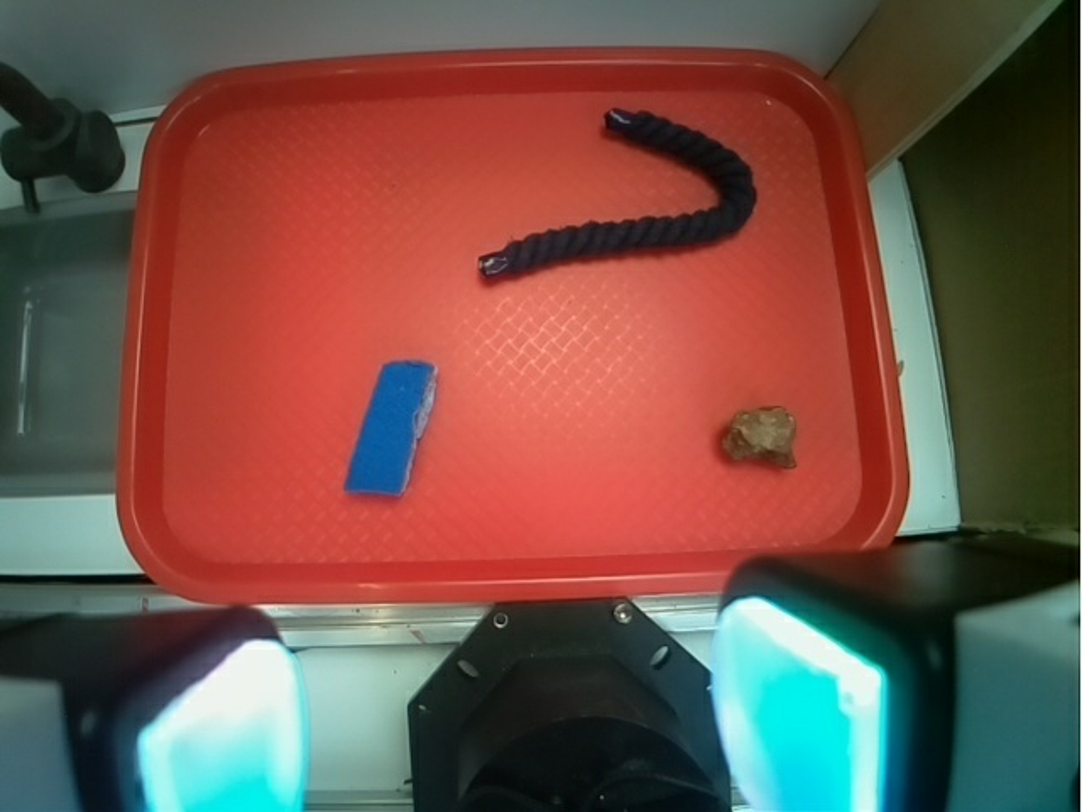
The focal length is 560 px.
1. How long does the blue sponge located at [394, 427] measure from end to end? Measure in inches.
2.7
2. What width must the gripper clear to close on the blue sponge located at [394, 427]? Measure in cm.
2.9
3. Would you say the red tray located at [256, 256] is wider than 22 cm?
Yes
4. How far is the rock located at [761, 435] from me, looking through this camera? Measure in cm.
26.5
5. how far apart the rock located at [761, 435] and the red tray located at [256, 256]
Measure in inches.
11.0
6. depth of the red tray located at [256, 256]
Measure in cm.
29.9
